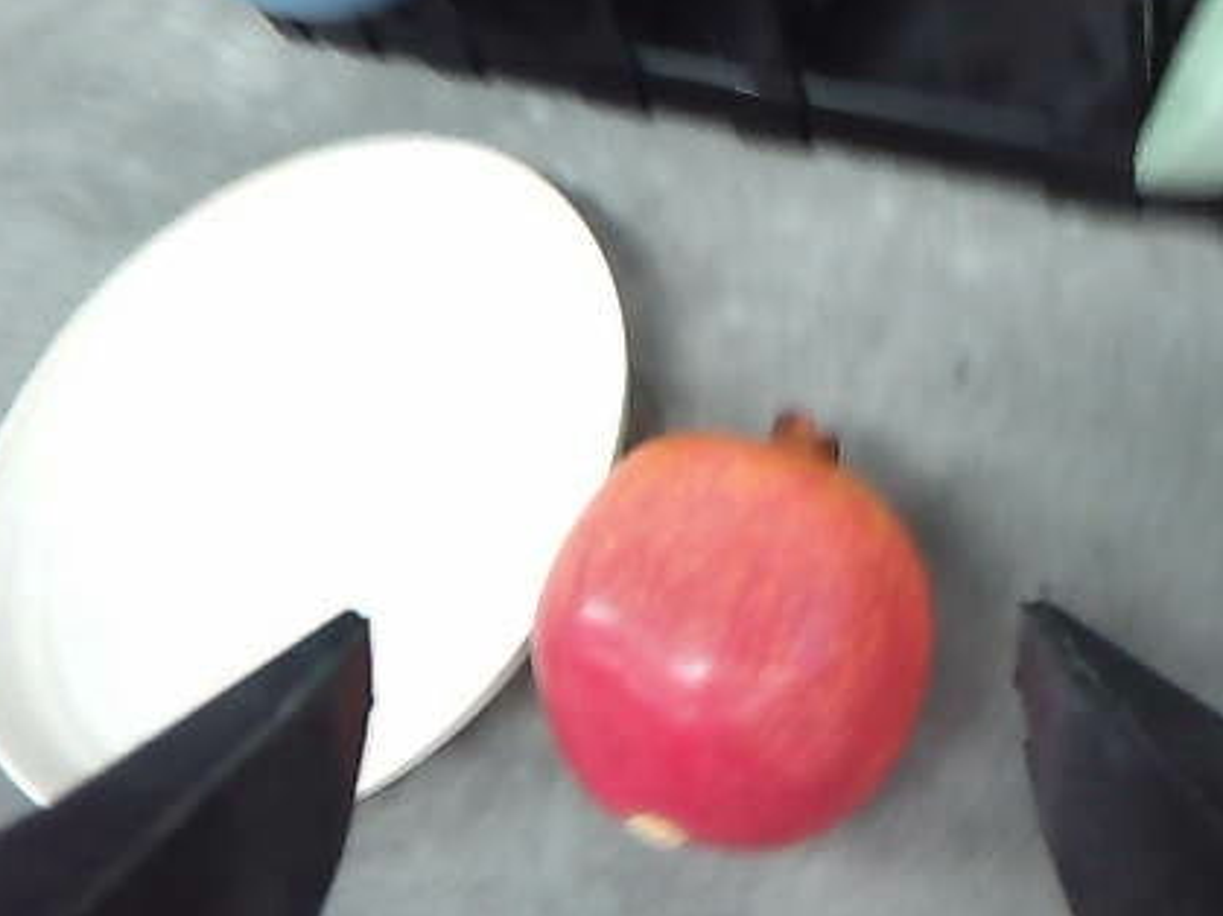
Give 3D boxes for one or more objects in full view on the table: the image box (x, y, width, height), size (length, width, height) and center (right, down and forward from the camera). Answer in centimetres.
red pomegranate: [534, 414, 400, 435]; [7.5, 6.5, 7.1]; [3.0, 3.9, 26.2] cm

